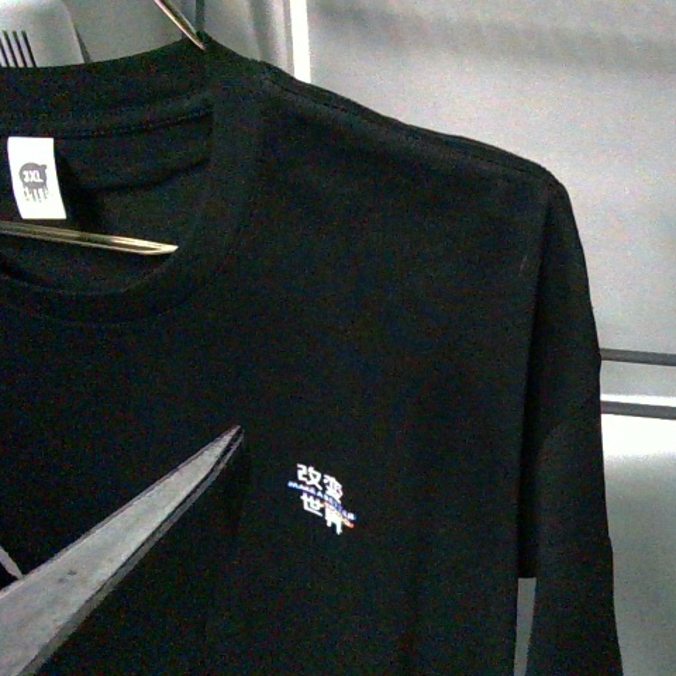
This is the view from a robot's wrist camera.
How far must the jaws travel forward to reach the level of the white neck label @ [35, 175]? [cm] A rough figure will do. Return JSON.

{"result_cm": 17}

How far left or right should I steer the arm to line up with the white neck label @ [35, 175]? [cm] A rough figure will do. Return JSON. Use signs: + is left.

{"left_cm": 18}

